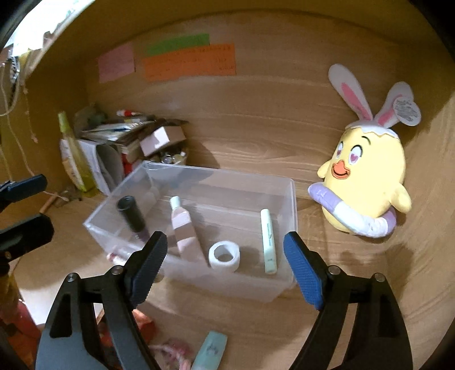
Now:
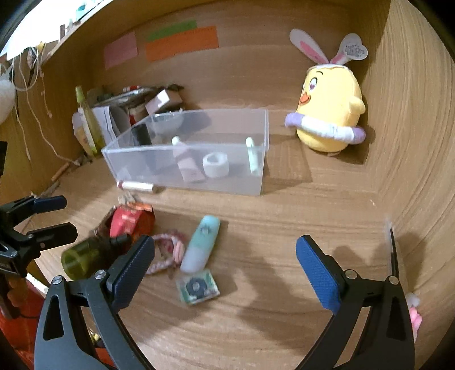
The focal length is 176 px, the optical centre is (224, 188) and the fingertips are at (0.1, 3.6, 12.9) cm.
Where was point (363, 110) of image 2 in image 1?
[408, 210]
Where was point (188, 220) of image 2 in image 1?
[191, 328]
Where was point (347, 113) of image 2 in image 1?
[388, 203]
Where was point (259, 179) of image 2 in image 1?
[273, 285]
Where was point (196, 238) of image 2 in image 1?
[202, 358]
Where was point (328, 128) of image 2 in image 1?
[364, 225]
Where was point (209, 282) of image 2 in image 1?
out of view
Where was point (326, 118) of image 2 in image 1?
[363, 207]
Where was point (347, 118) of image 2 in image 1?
[386, 208]
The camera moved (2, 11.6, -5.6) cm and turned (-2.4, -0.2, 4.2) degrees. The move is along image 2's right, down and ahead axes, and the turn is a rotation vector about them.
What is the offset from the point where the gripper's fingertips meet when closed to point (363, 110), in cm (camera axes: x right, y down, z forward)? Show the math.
Match in image 1: (408, 210)
Lens distortion: too large to triangulate
Estimated depth ≈ 17.3 cm
Right of the camera ≈ 19.8 cm
Down from the camera ≈ -11.1 cm
Offset = (right, down, depth) - fingertips = (19.8, -11.1, 17.3) - (0.1, 3.6, 12.9) = (19.7, -14.7, 4.4) cm
Between the fingers? no
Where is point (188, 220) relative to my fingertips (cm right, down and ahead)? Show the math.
Match in image 1: (191, 328)
Lens distortion: too large to triangulate
Estimated depth ≈ 21.4 cm
Right of the camera ≈ -4.6 cm
Down from the camera ≈ 4.0 cm
Offset = (right, down, depth) - fingertips = (-4.6, 4.0, 21.4) - (0.1, 3.6, 12.9) = (-4.7, 0.4, 8.5) cm
Between the fingers? no
